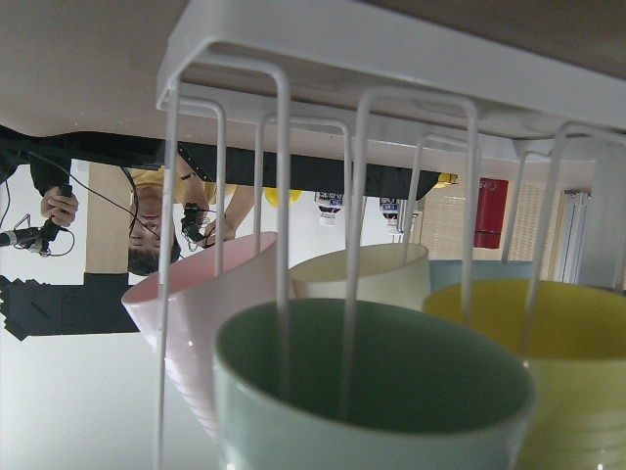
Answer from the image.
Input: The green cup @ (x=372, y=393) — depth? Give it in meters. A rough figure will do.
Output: 0.15
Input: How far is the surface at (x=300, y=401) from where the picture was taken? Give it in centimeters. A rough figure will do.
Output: 14
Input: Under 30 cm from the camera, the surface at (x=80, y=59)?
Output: yes
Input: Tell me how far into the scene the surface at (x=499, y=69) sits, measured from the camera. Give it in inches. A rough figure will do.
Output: 5
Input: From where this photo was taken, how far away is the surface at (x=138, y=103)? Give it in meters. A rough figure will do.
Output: 0.28
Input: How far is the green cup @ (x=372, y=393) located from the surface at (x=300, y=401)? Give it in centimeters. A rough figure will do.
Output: 2
